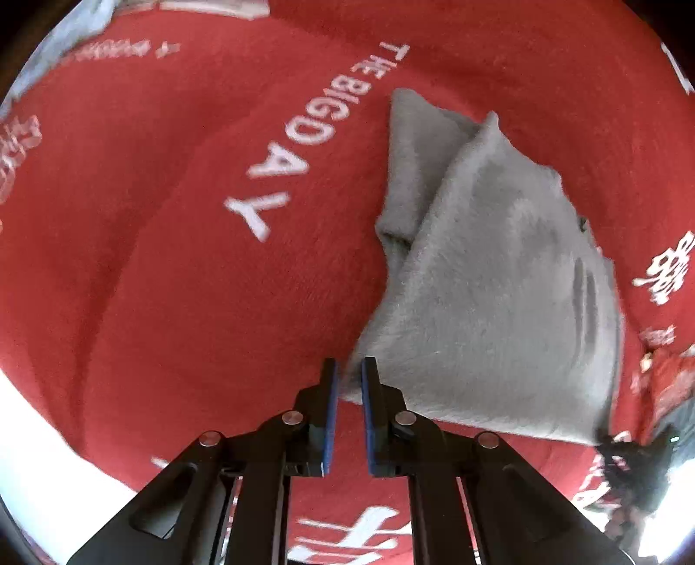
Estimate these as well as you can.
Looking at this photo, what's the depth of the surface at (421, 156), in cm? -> Around 16.7 centimeters.
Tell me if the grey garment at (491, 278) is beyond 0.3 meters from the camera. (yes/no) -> No.
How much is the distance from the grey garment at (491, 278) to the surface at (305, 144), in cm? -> Around 15.9 centimeters.
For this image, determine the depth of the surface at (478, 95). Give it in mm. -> Around 223 millimeters.
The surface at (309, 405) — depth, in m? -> Around 0.087 meters.
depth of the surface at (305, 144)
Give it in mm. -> Around 171 millimeters.
